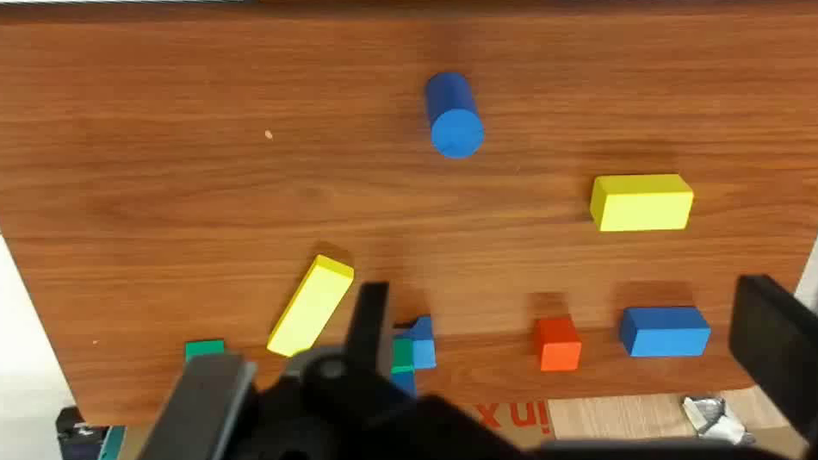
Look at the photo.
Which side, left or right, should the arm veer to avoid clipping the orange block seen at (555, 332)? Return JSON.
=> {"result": "left"}
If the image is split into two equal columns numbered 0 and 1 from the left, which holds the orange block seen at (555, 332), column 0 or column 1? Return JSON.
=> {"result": "column 1"}
